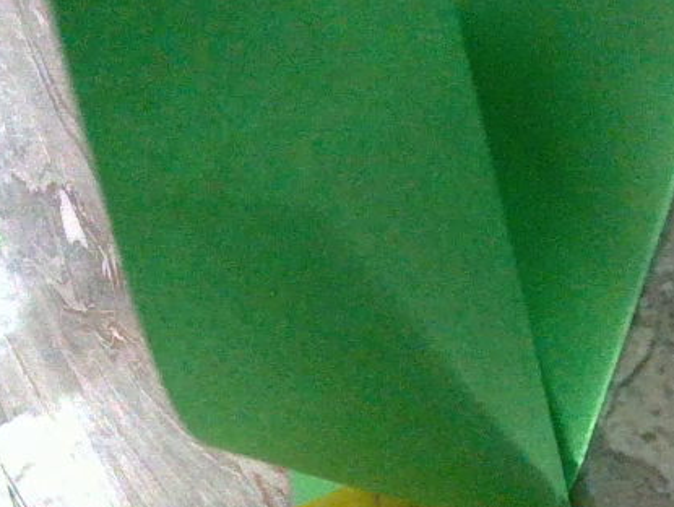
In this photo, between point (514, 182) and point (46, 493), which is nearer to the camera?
point (514, 182)

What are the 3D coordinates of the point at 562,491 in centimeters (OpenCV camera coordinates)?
(2.4, 2.5, 6.5)

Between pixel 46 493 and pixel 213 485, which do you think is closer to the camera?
pixel 213 485

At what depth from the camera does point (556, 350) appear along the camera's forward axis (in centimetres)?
6.1

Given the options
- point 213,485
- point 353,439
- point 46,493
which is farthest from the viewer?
point 46,493

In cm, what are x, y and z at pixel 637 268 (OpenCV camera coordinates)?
(2.6, 0.1, 5.3)

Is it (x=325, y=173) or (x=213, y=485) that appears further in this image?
(x=213, y=485)

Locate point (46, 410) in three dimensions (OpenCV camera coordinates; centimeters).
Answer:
(-15.4, 8.4, 34.3)

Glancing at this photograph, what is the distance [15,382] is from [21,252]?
0.17 metres

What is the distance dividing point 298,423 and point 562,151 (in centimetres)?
4.0

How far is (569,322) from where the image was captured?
59mm

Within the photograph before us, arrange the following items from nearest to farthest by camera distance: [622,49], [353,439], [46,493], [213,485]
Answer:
[622,49]
[353,439]
[213,485]
[46,493]

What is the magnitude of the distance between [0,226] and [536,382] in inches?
11.47

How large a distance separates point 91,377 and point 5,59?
0.363 feet

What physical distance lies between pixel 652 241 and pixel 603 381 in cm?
1.5

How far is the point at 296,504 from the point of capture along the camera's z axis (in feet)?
0.40

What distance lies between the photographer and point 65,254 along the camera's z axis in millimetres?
214

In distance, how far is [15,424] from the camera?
0.49 meters

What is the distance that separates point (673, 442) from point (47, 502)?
1.633ft

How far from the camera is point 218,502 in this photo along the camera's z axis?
0.523ft

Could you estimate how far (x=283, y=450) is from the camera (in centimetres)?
7.3

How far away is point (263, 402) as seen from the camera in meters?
0.07

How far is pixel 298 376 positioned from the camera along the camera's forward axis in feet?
0.22
